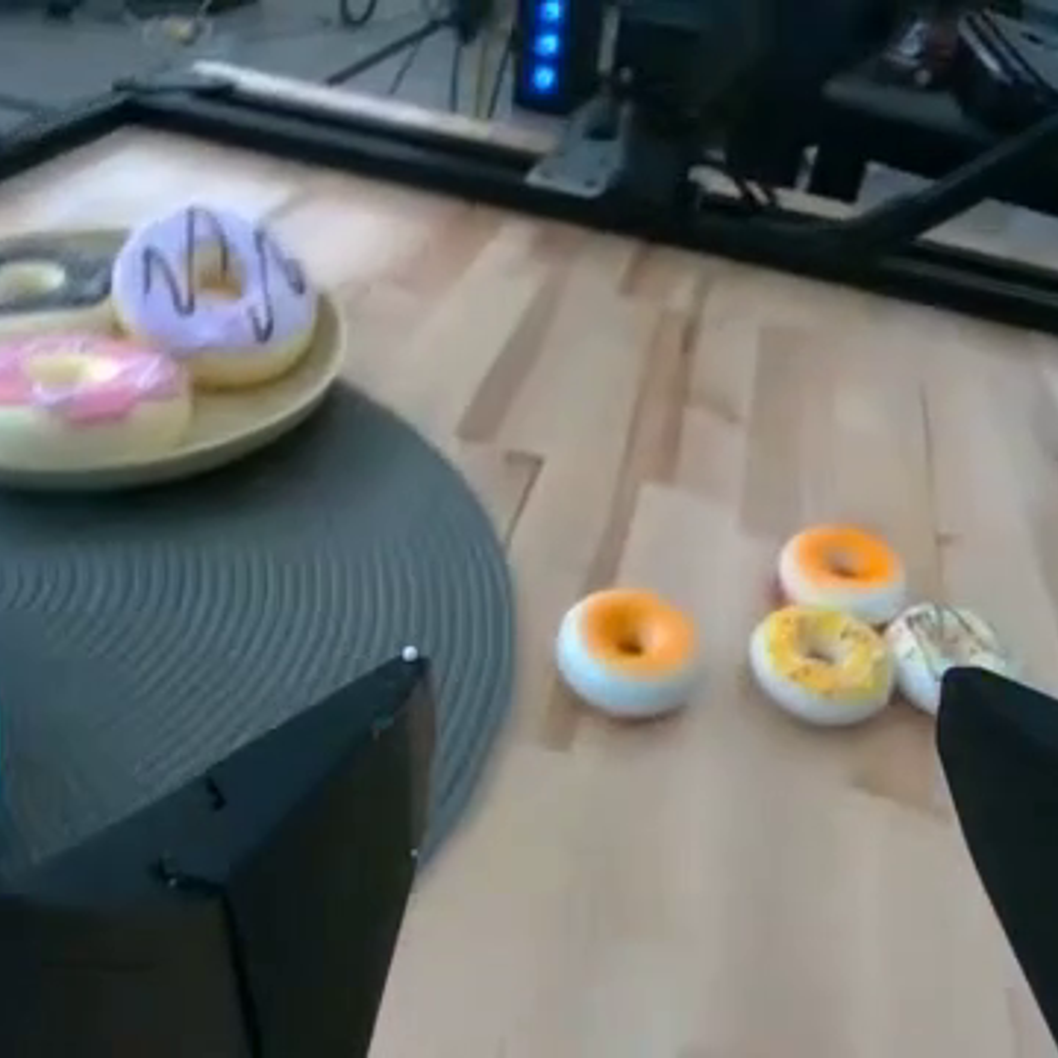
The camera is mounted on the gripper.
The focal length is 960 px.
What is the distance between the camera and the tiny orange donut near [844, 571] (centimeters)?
Maybe 36.3 centimeters.
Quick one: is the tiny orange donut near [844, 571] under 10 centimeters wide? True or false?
true
